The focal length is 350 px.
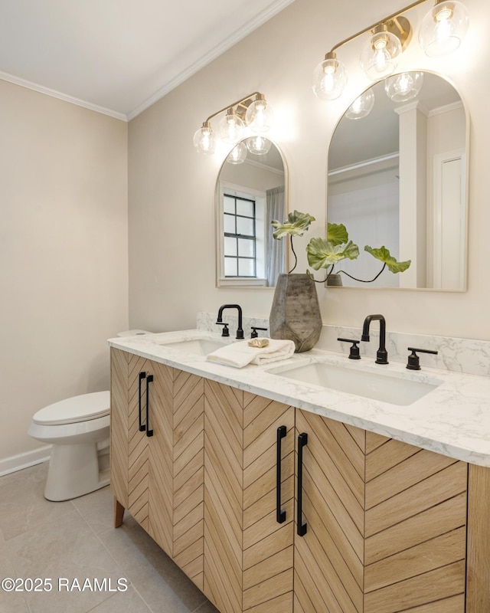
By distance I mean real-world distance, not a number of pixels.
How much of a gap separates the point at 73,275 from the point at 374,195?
2150mm

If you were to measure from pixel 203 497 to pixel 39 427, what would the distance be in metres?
1.24

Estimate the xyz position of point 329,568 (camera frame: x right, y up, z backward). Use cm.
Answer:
(20, -61, -81)

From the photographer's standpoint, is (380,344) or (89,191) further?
(89,191)

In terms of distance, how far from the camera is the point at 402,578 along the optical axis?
69 centimetres

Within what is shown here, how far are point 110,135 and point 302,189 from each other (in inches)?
75.7

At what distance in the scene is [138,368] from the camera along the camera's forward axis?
4.96 ft

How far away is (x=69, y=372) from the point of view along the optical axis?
2.57m

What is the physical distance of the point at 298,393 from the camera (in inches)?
34.9

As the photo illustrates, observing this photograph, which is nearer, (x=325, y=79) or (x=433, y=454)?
(x=433, y=454)

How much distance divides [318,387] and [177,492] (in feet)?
2.39

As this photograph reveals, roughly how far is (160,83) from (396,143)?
178cm

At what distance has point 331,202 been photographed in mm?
1471

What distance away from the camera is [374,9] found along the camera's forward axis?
132 cm

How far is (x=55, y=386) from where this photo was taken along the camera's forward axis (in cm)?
250

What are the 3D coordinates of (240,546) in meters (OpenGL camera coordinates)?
(-0.01, -0.70, -1.03)

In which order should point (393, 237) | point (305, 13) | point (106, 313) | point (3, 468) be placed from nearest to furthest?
1. point (393, 237)
2. point (305, 13)
3. point (3, 468)
4. point (106, 313)

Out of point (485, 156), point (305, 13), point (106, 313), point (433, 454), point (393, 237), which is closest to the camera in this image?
point (433, 454)

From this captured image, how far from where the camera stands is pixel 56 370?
2.51 m

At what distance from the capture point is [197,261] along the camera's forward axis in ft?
7.08

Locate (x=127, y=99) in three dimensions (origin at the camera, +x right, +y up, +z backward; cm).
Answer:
(-85, 150, -256)

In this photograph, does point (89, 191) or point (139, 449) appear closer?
point (139, 449)

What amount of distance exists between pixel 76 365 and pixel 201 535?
1830 millimetres
